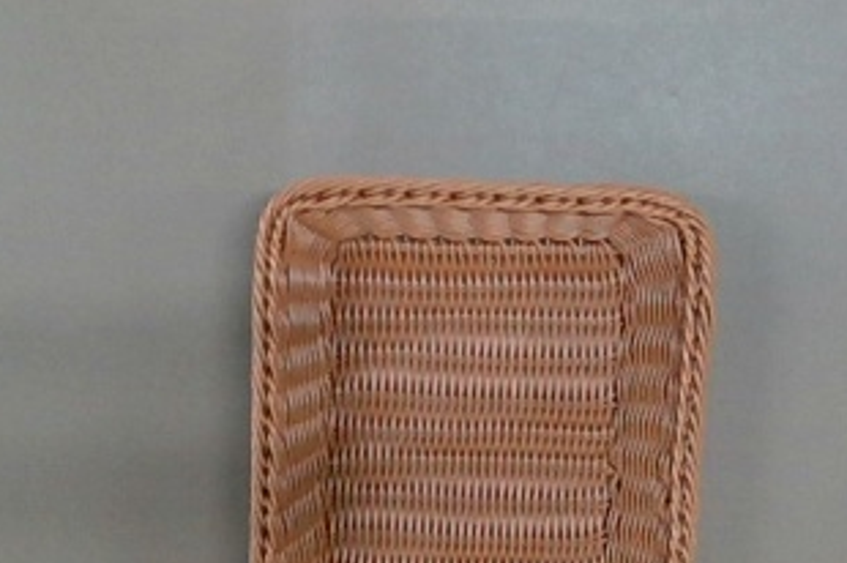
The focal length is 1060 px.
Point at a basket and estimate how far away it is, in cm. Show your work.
Location: (482, 351)
Opposite edges: (254, 479), (694, 487)
Size in the image = √((694 - 254)² + (487 - 479)²) = 440 px
Real size ≈ 24.1 cm
Depth = focal length × real size / size in the image = 1060 × 24.1 / 440 = 58.1 cm
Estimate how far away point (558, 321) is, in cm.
62.4
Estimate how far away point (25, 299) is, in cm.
62.1
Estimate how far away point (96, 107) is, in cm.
60.8
